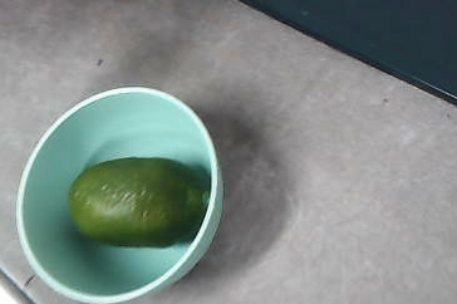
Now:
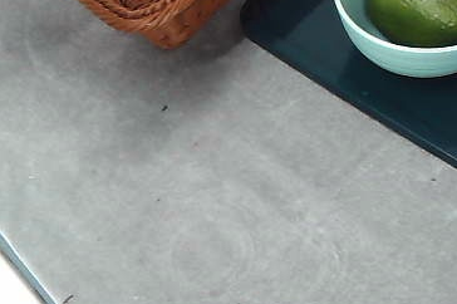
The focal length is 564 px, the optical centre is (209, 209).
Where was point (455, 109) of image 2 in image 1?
[404, 17]
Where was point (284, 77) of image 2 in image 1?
[219, 7]
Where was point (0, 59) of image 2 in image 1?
out of view
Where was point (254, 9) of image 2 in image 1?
out of view
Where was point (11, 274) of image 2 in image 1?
out of view
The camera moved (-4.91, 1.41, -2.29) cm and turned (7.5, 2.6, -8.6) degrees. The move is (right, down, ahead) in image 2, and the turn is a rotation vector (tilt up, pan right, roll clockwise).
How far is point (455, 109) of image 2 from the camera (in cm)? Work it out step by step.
Same point in image 1: (404, 17)
Lens distortion: small
Without the rotation = (404, 17) rotated by (-7.5, -2.6, 8.6) degrees = (390, 126)
Shift in x = 390 - 455 = -65 px
Pixels from centre = 390 - 209 = 181 px
Depth = (focal length * move right - pixels from centre * move ahead) / shift = (564 * (-4.91) - 181 * (-2.29)) / (-65) = (-2769.24 - (-414.49)) / (-65) = -2354.75 / (-65) = 36.2 cm
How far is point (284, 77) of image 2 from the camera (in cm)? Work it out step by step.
Same point in image 1: (219, 7)
Lens distortion: small
Without the rotation = (219, 7) rotated by (-7.5, -2.6, 8.6) degrees = (217, 89)
Shift in x = 217 - 284 = -67 px
Pixels from centre = 217 - 209 = 8 px
Depth = (focal length * move right - pixels from centre * move ahead) / shift = (564 * (-4.91) - 8 * (-2.29)) / (-67) = (-2769.24 - (-18.32)) / (-67) = -2750.92 / (-67) = 41.1 cm
